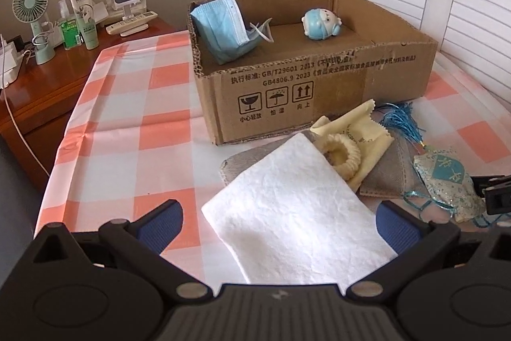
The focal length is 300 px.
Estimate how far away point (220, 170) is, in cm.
25.1
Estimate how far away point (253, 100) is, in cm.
25.2
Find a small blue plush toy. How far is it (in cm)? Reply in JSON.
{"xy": [318, 23], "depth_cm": 39.0}
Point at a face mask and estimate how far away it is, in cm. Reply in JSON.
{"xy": [223, 32], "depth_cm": 33.7}
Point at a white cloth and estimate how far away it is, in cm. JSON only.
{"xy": [294, 207], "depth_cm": 20.1}
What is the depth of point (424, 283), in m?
0.057
